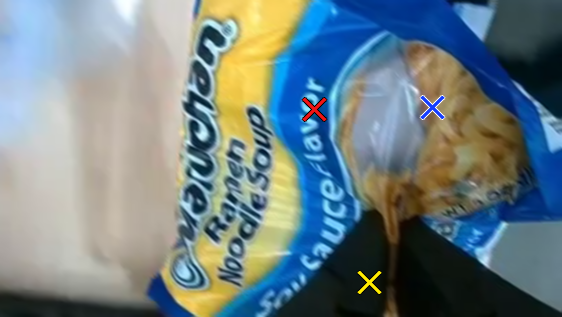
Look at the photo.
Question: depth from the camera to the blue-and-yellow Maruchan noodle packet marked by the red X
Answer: 0.13 m

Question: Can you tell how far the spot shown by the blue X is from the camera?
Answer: 0.11 m

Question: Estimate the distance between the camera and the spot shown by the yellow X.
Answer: 0.07 m

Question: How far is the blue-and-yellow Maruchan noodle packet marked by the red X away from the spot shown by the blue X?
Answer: 0.03 m

